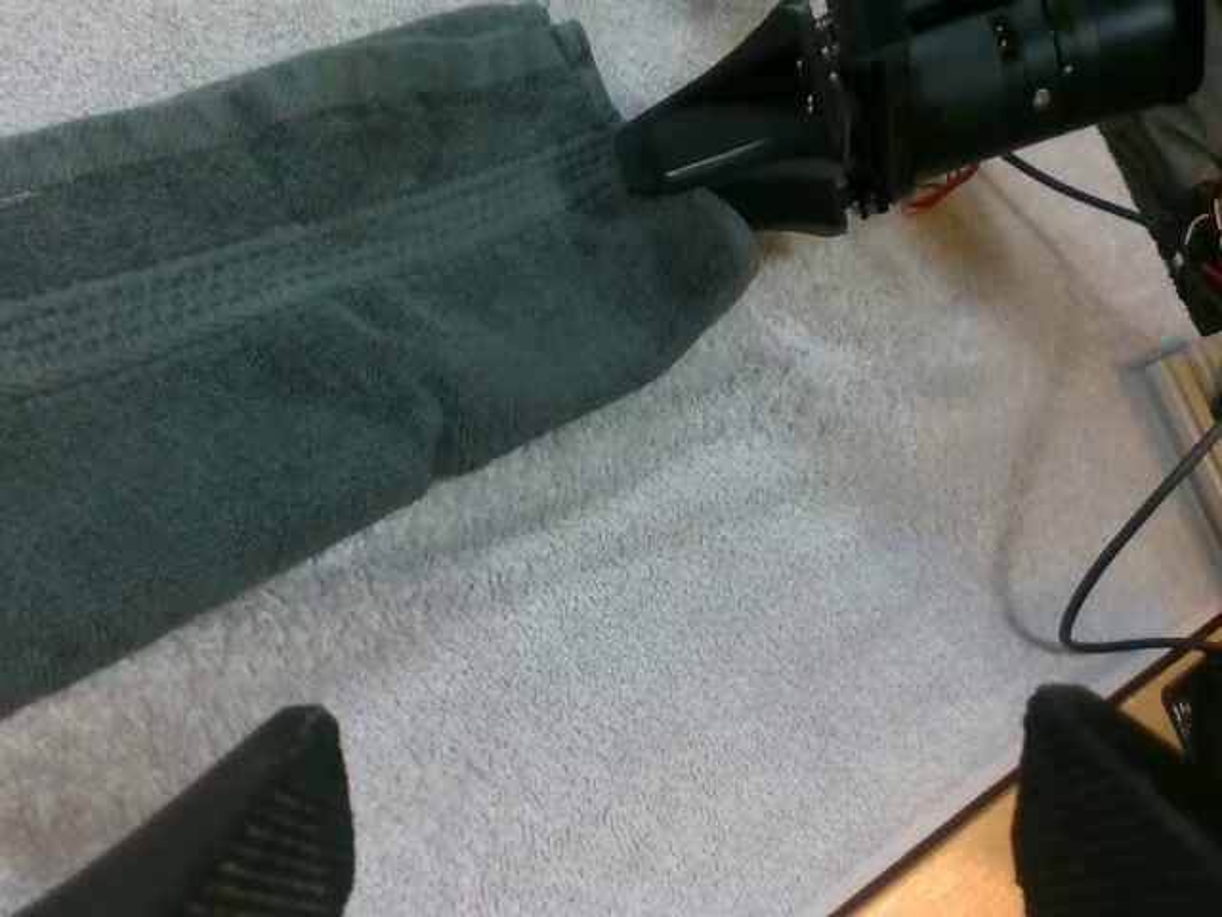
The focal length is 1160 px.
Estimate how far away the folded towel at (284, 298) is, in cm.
34.1
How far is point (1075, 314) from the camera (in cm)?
56.9
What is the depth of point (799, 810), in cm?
38.5
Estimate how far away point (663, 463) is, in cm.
39.9
